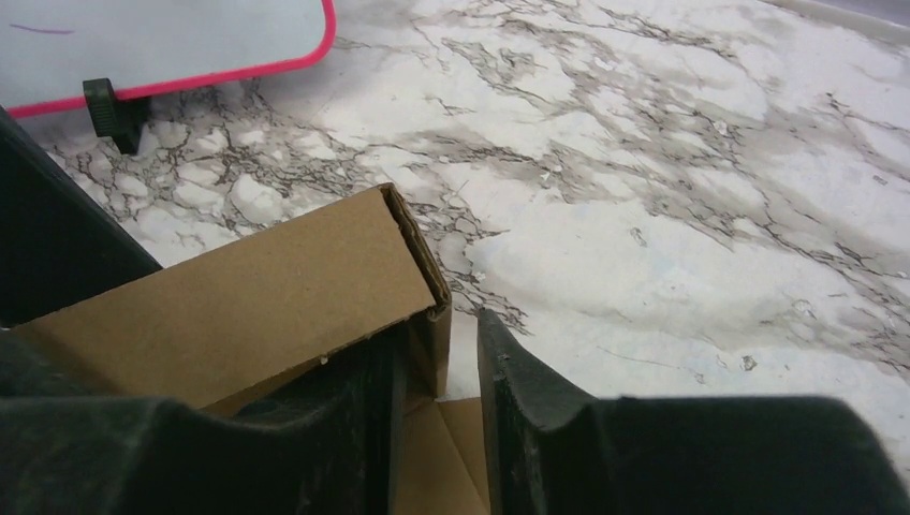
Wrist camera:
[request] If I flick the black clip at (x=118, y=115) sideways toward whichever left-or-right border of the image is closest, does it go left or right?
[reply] left
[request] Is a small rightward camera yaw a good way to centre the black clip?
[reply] no
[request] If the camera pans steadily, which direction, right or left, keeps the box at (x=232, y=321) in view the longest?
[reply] left
